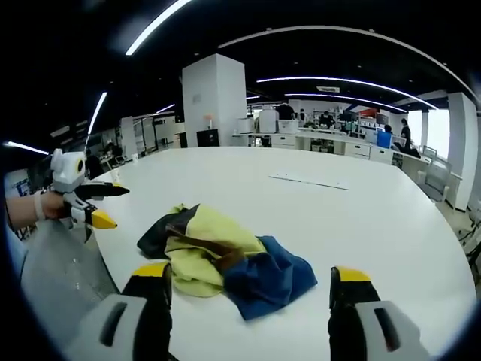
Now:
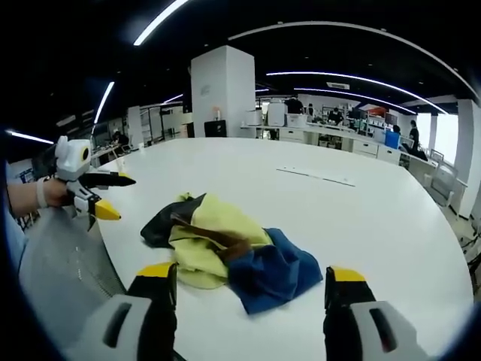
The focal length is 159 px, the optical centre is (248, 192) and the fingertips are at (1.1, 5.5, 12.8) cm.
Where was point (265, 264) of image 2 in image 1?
[259, 271]
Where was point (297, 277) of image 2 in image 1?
[291, 283]
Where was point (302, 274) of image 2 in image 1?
[296, 279]
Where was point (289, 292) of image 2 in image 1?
[284, 298]
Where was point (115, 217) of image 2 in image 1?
[111, 226]
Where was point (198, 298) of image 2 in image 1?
[194, 305]
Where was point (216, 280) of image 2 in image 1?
[213, 289]
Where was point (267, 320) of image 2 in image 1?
[264, 325]
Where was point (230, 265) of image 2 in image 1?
[225, 273]
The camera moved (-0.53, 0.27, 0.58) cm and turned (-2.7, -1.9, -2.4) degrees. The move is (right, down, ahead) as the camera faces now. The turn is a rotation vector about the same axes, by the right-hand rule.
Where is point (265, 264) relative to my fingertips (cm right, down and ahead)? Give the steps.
Same point in image 1: (259, 271)
Lens distortion: small
With the camera's turn undone = (259, 271) rotated by (2.7, 1.9, 2.4) degrees = (261, 263)
Parallax in x = 261 - 265 = -4 px, too small to triangulate
Depth by eye ~ 17.4 cm
Right of the camera ~ 2.0 cm
Down from the camera ~ 8.5 cm
Offset = (right, down, depth) - fingertips = (2.0, 8.5, 17.4) - (1.1, 5.5, 12.8) = (0.9, 3.0, 4.6) cm
If I closed now, would that point be between the fingertips? no
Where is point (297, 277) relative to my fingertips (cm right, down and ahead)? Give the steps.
Same point in image 1: (291, 283)
Lens distortion: too large to triangulate
Depth by eye ~ 16.5 cm
Right of the camera ~ 5.8 cm
Down from the camera ~ 10.2 cm
Offset = (right, down, depth) - fingertips = (5.8, 10.2, 16.5) - (1.1, 5.5, 12.8) = (4.7, 4.7, 3.7) cm
If I closed now, would that point be between the fingertips? no
